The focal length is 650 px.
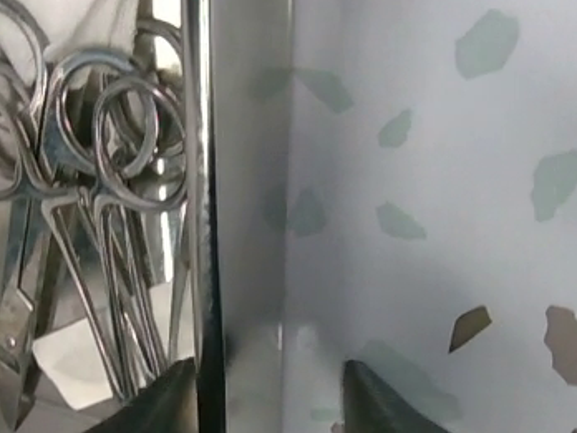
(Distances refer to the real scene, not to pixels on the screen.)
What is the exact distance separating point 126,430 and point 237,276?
0.03 meters

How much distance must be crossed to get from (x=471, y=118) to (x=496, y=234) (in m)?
0.02

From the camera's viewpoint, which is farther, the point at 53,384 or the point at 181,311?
the point at 53,384

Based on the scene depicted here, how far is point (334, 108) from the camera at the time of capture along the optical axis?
0.13 meters

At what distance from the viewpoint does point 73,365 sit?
174 mm

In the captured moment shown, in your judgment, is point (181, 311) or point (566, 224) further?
point (181, 311)

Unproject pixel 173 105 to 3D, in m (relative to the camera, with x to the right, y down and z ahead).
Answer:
(-0.023, -0.022, 0.134)

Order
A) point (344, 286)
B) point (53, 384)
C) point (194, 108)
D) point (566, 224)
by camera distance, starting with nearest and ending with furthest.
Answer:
point (194, 108)
point (566, 224)
point (344, 286)
point (53, 384)

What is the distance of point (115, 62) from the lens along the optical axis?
133mm

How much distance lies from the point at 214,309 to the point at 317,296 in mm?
48

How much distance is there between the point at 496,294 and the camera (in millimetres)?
129

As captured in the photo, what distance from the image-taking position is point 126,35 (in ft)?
0.43

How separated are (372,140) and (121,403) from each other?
102 millimetres

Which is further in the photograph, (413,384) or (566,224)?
(413,384)

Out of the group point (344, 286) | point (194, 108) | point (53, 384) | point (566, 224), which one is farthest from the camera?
point (53, 384)

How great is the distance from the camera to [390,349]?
5.58 inches

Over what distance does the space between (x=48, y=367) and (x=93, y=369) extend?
0.62 inches

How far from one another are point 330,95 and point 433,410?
2.82 inches

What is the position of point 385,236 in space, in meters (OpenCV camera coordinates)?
(0.020, 0.004, 0.134)

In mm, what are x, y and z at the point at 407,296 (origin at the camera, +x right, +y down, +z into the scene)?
(25, 17, 136)

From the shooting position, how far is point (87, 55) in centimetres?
13.4

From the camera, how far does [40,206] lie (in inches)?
6.18

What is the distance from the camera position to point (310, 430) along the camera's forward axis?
15.7cm
